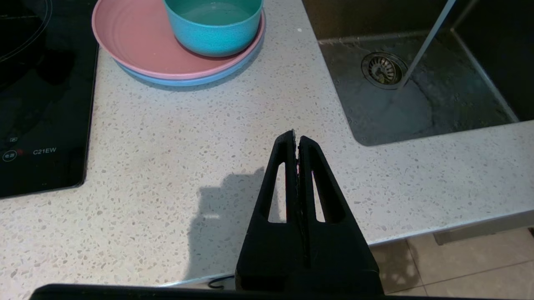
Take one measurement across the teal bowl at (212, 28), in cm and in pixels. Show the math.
Physical size ≈ 9.6 cm
Edges: (172, 28), (257, 28)
Size in pixels = 257 − 172 = 85 px
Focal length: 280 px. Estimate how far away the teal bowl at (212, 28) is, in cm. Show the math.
Depth = focal length × physical size ÷ size in pixels = 280 × 9.6 ÷ 85 = 31.6 cm
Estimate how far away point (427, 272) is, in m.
0.97
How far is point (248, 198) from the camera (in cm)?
27.9
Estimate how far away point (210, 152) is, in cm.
29.8
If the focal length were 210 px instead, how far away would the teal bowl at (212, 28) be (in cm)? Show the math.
Depth = focal length × physical size ÷ size in pixels = 210 × 9.6 ÷ 85 = 23.7 cm
